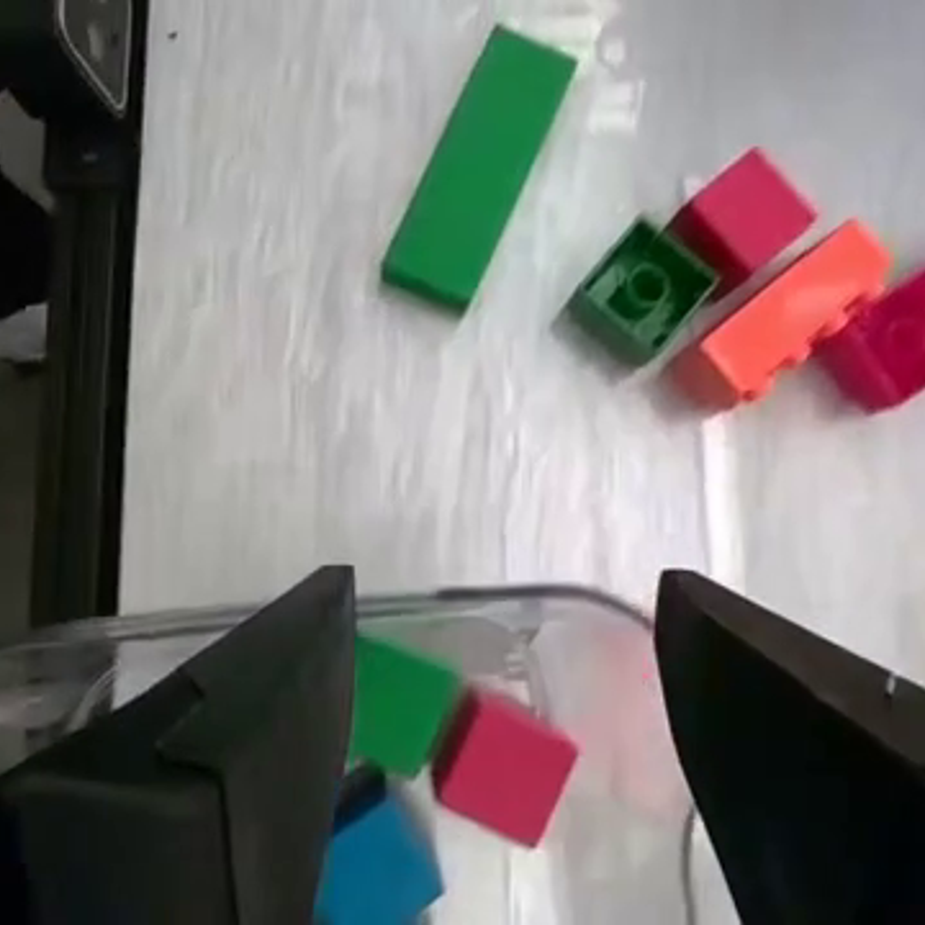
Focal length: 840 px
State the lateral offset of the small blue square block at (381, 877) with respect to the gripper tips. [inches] left: 1.0
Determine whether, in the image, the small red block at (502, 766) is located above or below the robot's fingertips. below
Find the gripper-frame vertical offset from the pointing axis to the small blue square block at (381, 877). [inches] down: 4.8
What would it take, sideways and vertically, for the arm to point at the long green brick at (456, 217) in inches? left: 0.2; up: 1.4
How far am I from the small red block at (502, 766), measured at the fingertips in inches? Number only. 5.3
